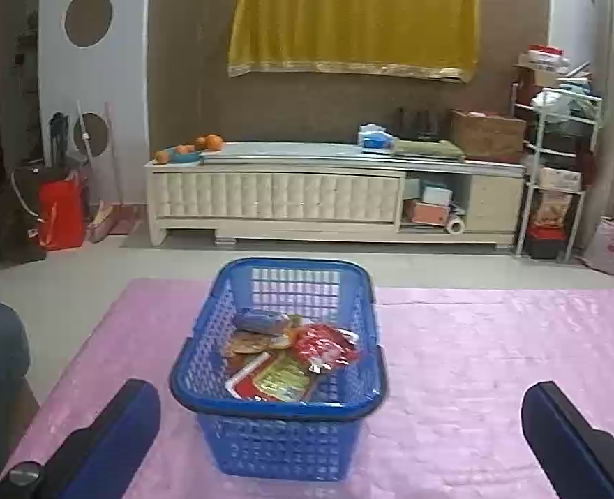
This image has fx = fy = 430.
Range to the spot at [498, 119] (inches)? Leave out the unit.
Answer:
62.8
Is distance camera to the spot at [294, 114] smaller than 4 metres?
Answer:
yes
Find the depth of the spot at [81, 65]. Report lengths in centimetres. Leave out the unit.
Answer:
171.6
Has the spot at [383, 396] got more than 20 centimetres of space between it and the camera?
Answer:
yes
